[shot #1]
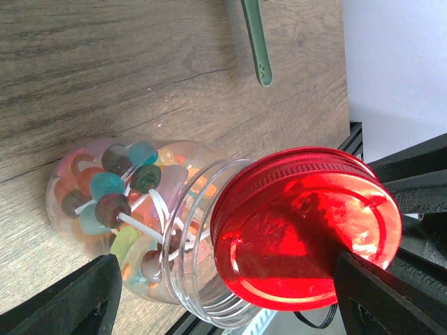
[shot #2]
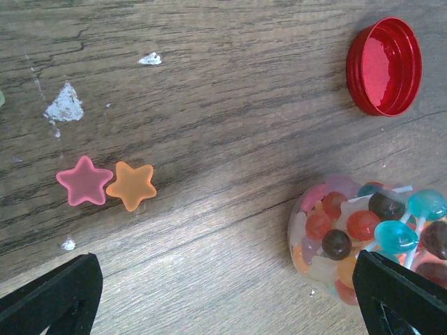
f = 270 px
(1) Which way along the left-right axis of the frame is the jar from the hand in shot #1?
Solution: left
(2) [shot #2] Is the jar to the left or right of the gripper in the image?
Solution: right
